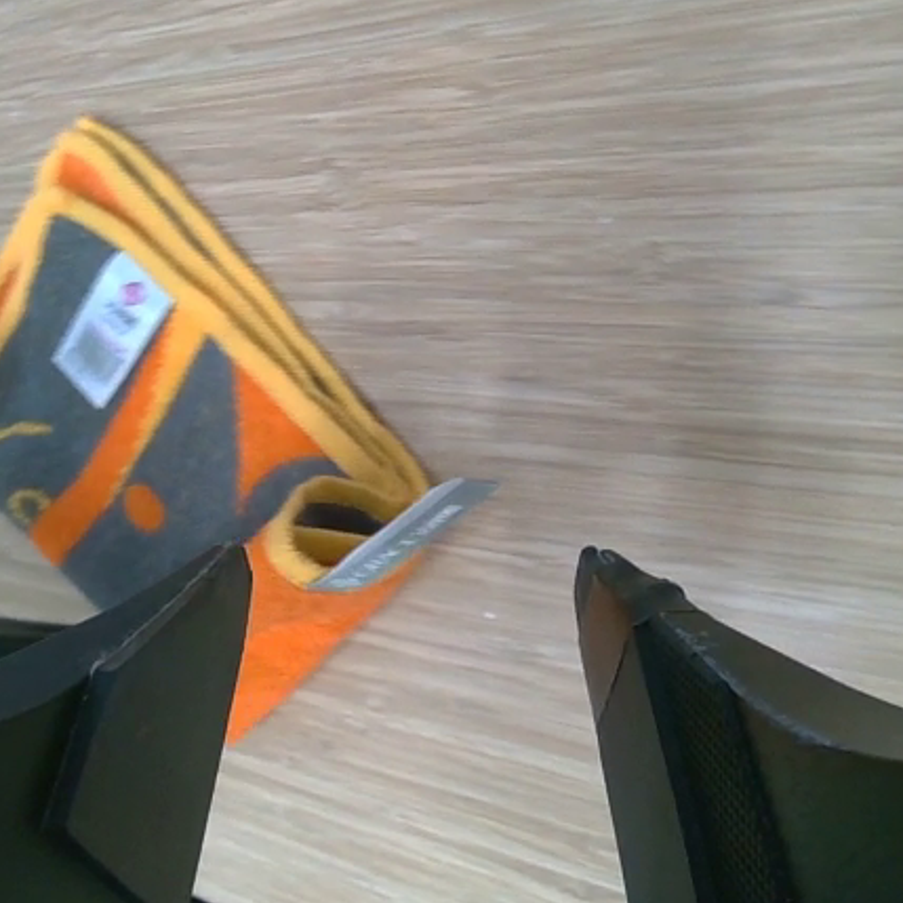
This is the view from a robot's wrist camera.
lateral delta fingertips to the white tag at 123,310
Left: 10.5 cm
distance left right from fingers to the grey lettered tag at 447,502?
Right: 0.9 cm
What's the approach-axis offset to the grey lettered tag at 447,502 from the fingertips?
~6.4 cm
would 20 cm of forward travel leave the gripper short of the towel at 142,407
Return a boolean.
False
Would a move to the left bring the gripper in line with the towel at 142,407? Return a boolean.
True
From the tips of the fingers, how far forward along the approach axis is the white tag at 123,310?
~14.9 cm
